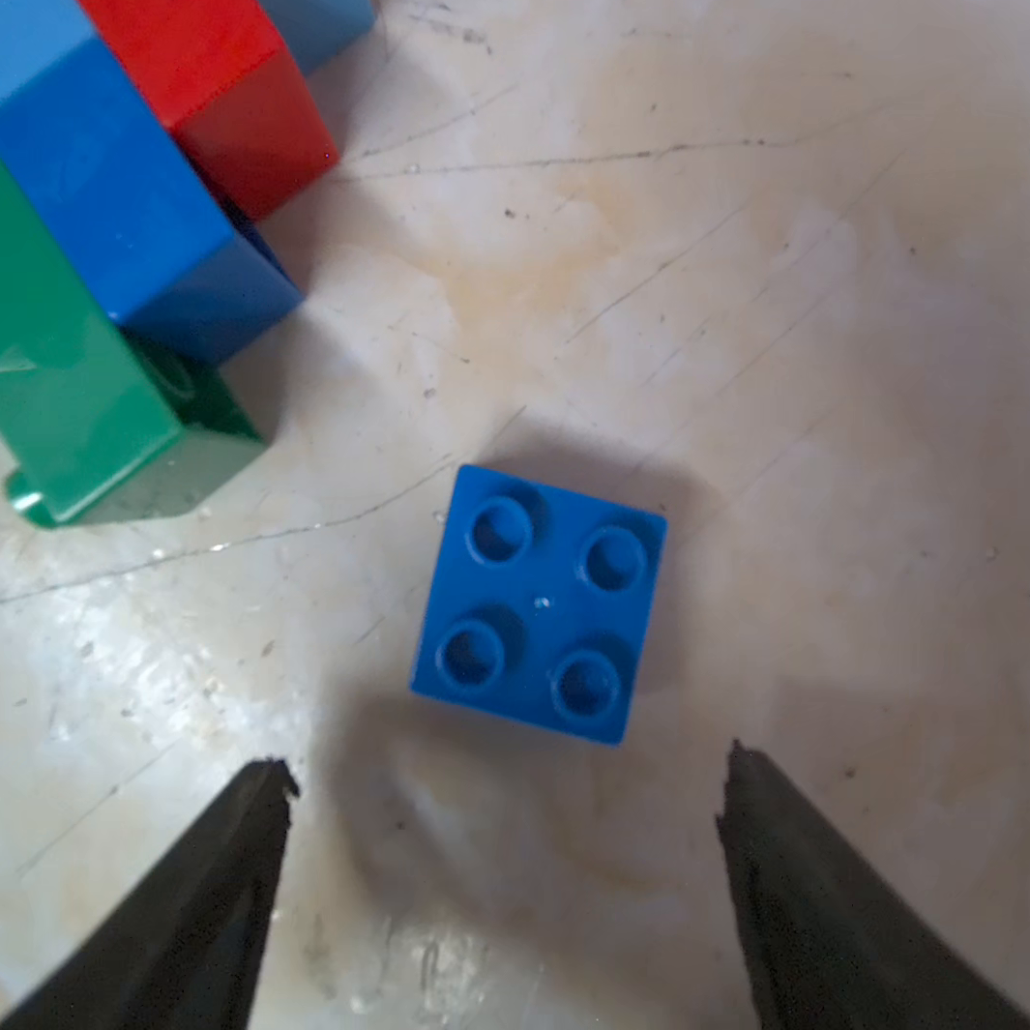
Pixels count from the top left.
Question: In which direction, left or right, would the green brick at (101, 411) need to slide to be horizontally centred in this wrist-camera image?
Answer: right

Question: So in this shot, is the small blue brick at (545, 573) right or left of the green brick at (101, 411)?
Answer: right

Question: The gripper's maximum opening is 0.8 in. Is the small blue brick at (545, 573) narrow enough to go between the fingers? (yes/no)
Answer: no

Question: To put the green brick at (101, 411) at the small blue brick at (545, 573), which way in the frame must it move? Answer with up or down.
Answer: down

